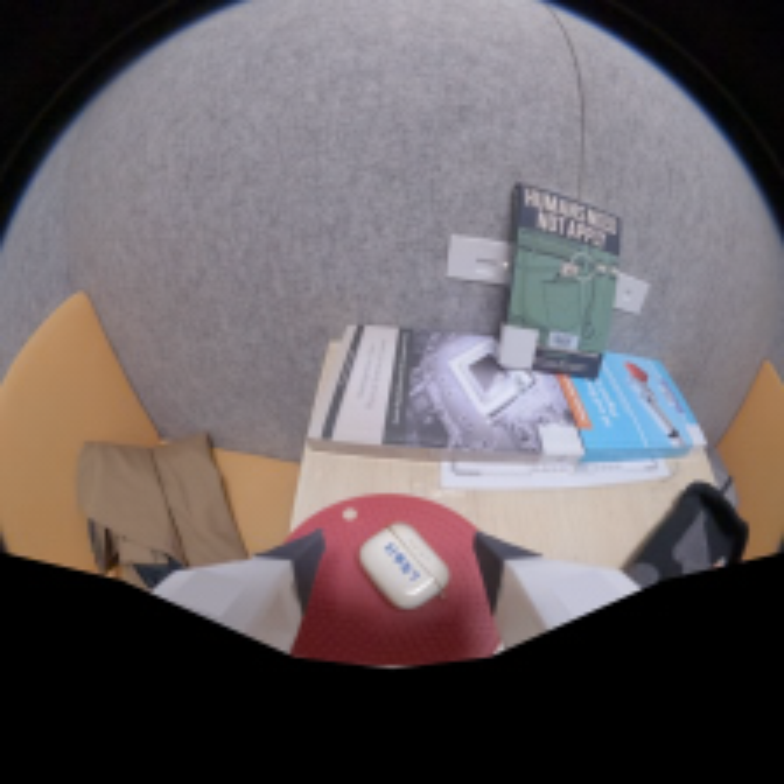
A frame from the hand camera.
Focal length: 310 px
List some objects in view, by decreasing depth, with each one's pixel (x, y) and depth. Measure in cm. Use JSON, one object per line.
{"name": "gray book", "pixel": [390, 390], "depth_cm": 30.5}
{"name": "blue book", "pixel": [631, 407], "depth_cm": 28.9}
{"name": "green book", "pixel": [565, 250], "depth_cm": 26.1}
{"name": "white paper sheet", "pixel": [453, 474], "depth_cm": 25.9}
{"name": "white earbud case", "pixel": [400, 561], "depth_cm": 17.7}
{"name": "red textured mat", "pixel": [344, 617], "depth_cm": 16.6}

